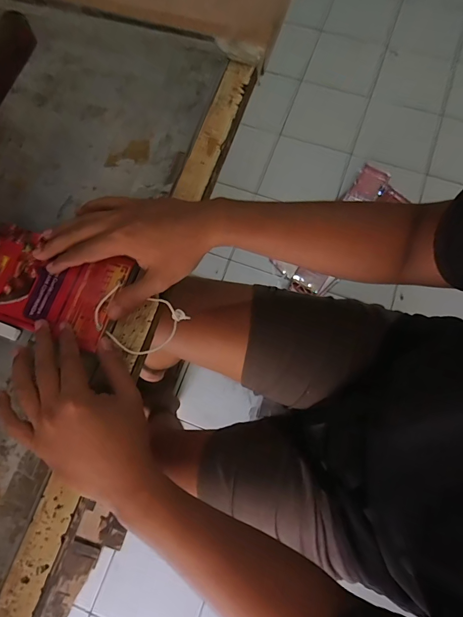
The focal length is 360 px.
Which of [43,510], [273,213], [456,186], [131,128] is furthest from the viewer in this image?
[456,186]

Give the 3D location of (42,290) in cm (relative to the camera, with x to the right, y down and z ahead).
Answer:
(-20.2, -1.9, 37.9)

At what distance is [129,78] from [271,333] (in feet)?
1.236

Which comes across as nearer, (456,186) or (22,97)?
(22,97)

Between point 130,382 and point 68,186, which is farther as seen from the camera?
point 68,186

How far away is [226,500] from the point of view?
0.535 m

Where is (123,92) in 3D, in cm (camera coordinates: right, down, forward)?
(-13.7, -27.1, 45.7)

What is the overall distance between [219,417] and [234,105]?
3.298 ft

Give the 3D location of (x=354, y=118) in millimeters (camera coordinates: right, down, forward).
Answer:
(540, -841, 1662)

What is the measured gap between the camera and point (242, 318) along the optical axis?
1.649 feet

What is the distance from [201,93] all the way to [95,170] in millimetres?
165

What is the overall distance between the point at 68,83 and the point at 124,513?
0.502 meters

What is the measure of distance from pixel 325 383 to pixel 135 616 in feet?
3.592

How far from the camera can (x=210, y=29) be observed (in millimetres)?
501

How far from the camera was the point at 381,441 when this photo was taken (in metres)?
0.405

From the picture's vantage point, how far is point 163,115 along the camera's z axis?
1.464 ft

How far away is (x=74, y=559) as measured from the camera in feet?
3.527

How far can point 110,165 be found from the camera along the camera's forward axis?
43.0 cm

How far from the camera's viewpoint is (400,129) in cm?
169.7

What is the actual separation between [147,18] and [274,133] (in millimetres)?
1153

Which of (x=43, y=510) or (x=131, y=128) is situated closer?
(x=43, y=510)

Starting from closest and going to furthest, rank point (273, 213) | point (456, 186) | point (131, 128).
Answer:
point (273, 213) < point (131, 128) < point (456, 186)

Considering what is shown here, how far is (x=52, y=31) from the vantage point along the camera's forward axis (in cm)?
48.5
